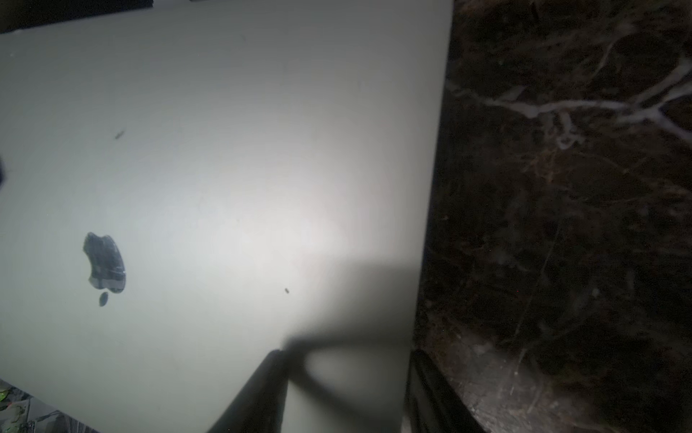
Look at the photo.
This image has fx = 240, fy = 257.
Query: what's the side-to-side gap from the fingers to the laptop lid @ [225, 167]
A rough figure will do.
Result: Left 0.04 m.
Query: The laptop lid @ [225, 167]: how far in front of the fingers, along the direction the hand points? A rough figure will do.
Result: 0.02 m.
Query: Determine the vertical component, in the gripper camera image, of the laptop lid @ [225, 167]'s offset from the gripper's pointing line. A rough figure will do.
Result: Up 0.07 m.
